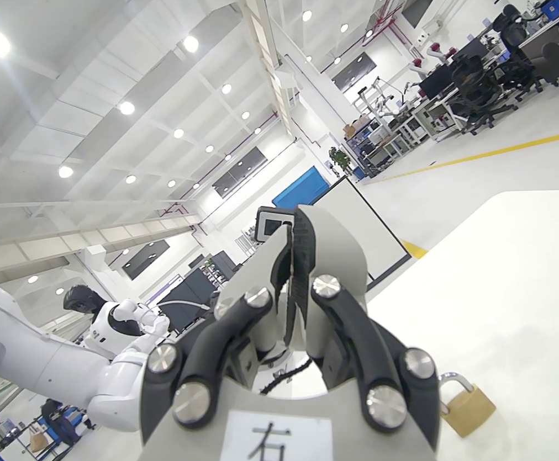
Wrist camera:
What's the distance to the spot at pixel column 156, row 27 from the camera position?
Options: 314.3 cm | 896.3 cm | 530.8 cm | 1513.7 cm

314.3 cm

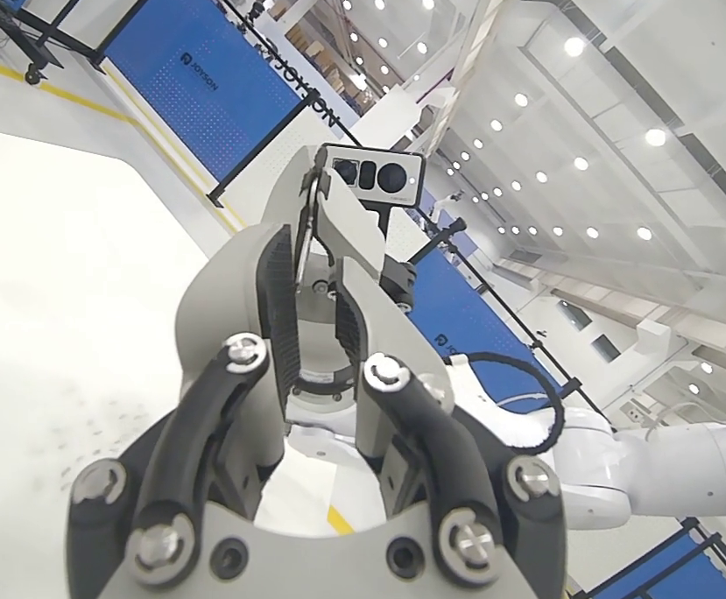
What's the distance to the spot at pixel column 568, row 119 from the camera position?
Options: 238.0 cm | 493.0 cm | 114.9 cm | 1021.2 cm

493.0 cm

